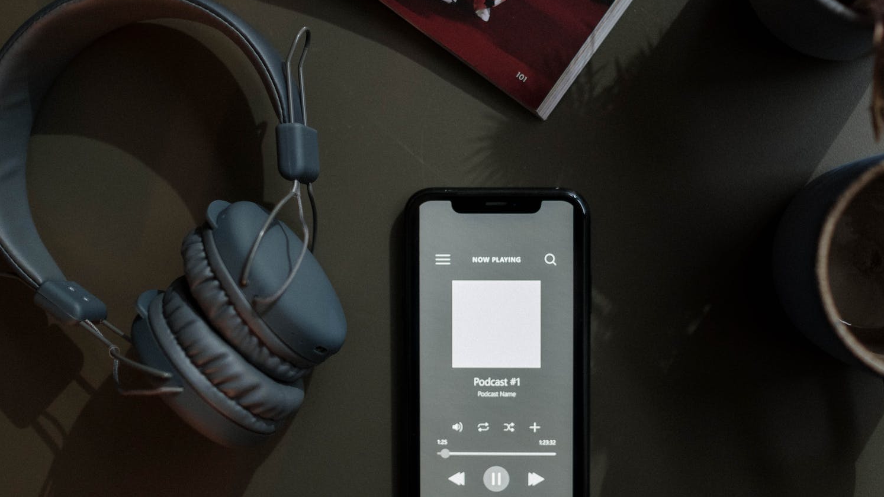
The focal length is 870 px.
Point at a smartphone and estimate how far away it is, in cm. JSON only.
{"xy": [499, 373], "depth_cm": 35.7}
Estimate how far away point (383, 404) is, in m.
0.36
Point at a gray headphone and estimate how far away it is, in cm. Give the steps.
Location: (227, 259)
Edges: (34, 15), (291, 412)
Size in the image = √((291 − 34)² + (412 − 15)²) = 473 px
Real size ≈ 17.1 cm
Distance from the camera = focal length × real size / size in the image = 870 × 17.1 / 473 = 31.5 cm
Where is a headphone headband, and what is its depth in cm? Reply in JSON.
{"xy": [35, 78], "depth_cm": 34.5}
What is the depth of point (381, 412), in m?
0.36
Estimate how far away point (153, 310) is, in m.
0.31
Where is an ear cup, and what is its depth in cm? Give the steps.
Location: (269, 274)
Edges: (211, 202), (331, 355)
Size in the image = √((331 − 211)² + (355 − 202)²) = 194 px
Real size ≈ 6.9 cm
Distance from the camera = focal length × real size / size in the image = 870 × 6.9 / 194 = 30.9 cm
